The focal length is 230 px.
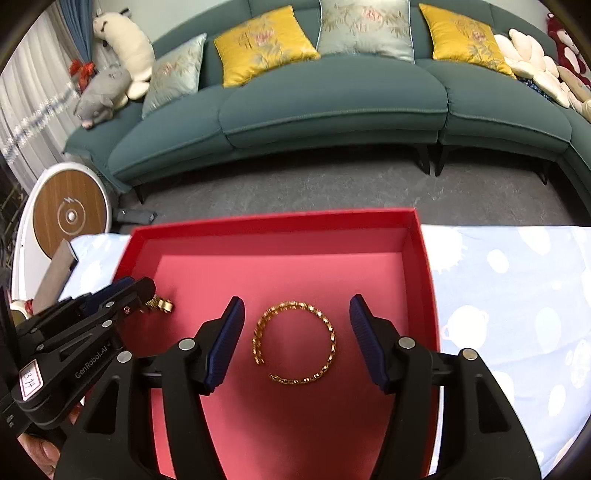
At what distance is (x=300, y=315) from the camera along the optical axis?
0.511 ft

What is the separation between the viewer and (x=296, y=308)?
0.523 feet

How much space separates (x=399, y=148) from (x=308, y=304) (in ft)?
3.089

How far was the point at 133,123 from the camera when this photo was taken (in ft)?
2.911

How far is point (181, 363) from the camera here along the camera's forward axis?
6.2 centimetres

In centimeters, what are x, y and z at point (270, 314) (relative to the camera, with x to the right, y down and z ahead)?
(-1.9, 5.5, 15.9)

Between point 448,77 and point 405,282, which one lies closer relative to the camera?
point 405,282

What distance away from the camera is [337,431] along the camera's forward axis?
0.101 m

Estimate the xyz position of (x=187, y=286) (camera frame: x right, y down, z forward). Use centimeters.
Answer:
(-10.1, 4.4, 19.2)

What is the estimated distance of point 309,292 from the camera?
6.50 inches

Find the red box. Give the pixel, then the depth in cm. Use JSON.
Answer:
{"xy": [281, 266], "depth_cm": 18.4}

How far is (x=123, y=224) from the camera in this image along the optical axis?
40.44 inches

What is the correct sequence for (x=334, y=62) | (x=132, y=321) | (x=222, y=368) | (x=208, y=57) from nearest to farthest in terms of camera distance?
(x=222, y=368), (x=132, y=321), (x=334, y=62), (x=208, y=57)

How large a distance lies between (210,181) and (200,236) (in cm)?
94.2

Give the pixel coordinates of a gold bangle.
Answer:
(294, 342)

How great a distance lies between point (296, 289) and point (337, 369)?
0.221ft

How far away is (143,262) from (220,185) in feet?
2.790

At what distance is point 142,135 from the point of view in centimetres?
72.5

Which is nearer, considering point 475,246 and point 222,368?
point 222,368
